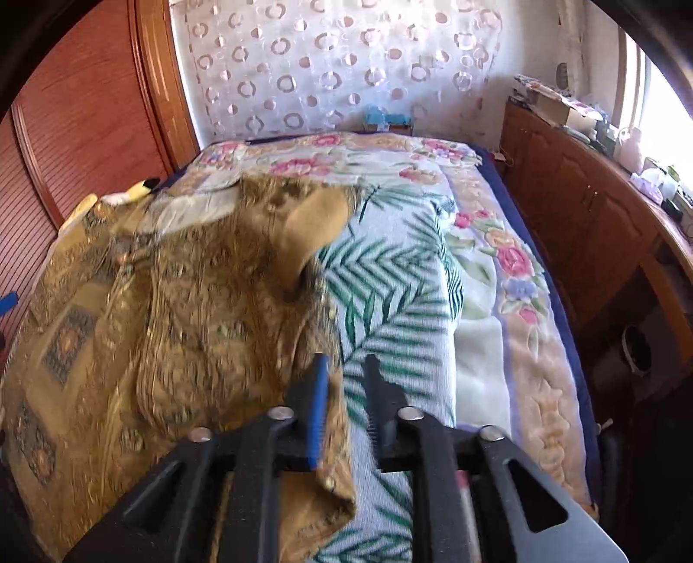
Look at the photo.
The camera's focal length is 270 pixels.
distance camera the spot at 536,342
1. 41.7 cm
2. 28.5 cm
1.
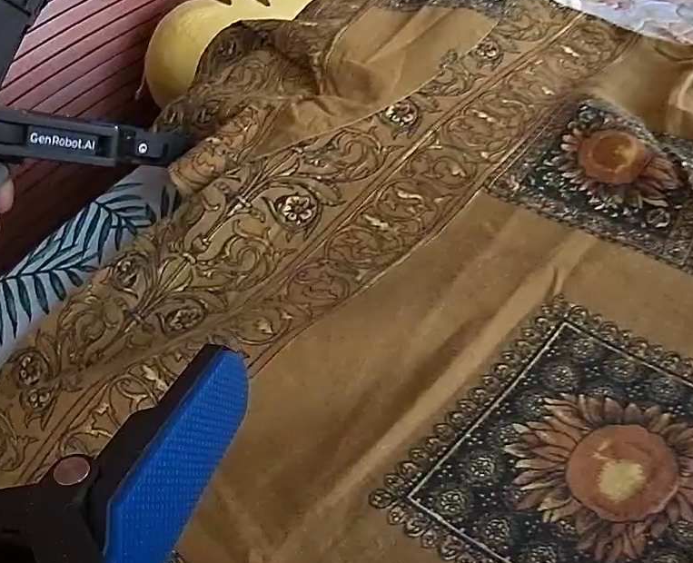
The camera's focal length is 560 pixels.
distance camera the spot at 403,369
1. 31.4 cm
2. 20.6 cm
2.
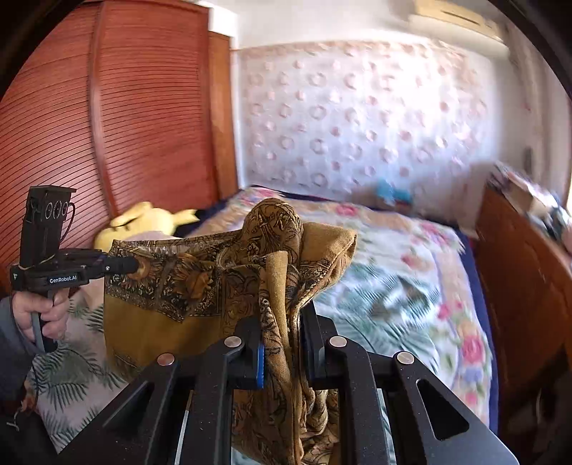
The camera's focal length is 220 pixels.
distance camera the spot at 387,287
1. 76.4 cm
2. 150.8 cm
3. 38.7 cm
1.
